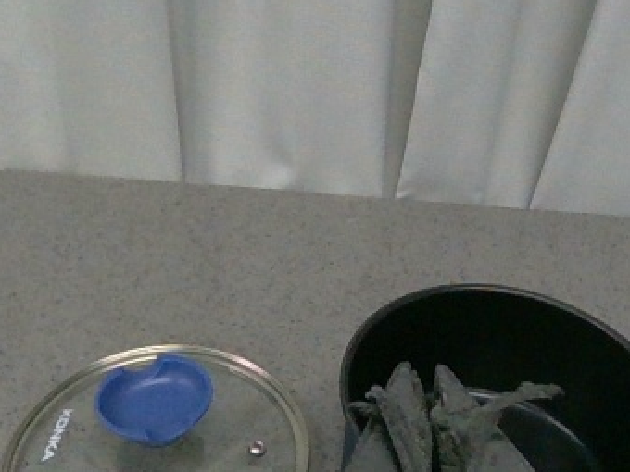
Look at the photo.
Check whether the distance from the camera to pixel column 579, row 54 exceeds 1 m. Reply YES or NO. NO
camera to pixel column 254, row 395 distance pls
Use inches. Around 18.5 in
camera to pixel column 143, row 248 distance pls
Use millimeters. Around 599 mm
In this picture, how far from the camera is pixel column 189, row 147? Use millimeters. Around 683 mm
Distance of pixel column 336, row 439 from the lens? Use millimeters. Around 443 mm
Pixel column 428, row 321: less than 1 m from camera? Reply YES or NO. YES
